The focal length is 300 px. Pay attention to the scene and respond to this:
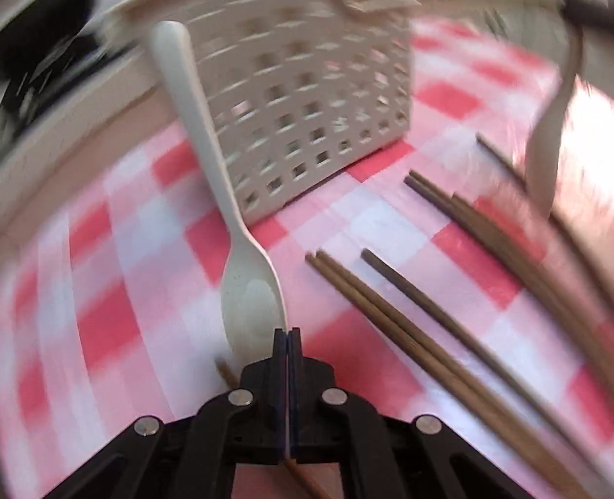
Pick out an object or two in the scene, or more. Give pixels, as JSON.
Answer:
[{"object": "slim cream plastic spoon", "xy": [210, 163]}]

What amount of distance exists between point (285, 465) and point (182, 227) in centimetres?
16.7

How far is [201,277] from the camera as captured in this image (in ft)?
0.577

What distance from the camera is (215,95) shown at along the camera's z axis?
0.112m

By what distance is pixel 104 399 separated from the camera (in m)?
0.141

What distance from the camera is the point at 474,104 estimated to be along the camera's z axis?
222 mm

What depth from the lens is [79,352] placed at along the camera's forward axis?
162 millimetres

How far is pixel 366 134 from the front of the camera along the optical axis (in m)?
0.183

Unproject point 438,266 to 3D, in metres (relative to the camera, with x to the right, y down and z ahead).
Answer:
(0.070, 0.008, 0.151)

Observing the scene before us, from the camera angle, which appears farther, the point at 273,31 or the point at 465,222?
the point at 465,222

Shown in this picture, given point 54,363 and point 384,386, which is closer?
point 384,386

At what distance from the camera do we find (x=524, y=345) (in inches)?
4.64

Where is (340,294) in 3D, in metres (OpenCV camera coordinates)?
(0.017, 0.023, 0.153)

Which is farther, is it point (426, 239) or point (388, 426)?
point (426, 239)

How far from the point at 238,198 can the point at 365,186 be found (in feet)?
0.263

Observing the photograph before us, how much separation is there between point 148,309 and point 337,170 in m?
0.155

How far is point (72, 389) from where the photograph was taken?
14.7 centimetres

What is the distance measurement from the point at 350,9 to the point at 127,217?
0.747 feet
